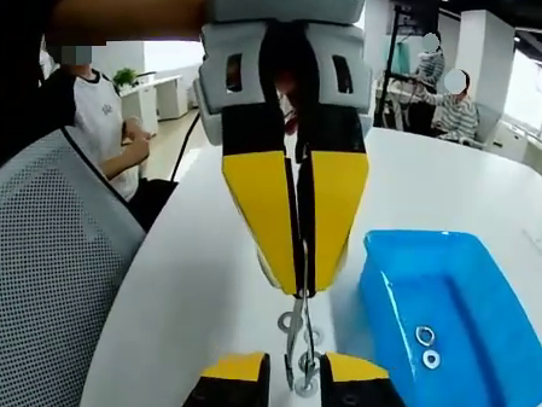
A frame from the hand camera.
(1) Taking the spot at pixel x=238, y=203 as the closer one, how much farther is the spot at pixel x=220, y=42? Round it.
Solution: 2 cm
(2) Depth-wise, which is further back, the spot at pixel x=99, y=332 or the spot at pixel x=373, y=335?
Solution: The spot at pixel x=99, y=332
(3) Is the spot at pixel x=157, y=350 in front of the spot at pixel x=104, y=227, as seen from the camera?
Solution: Yep
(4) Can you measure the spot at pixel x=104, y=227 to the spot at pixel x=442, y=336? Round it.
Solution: 34 cm
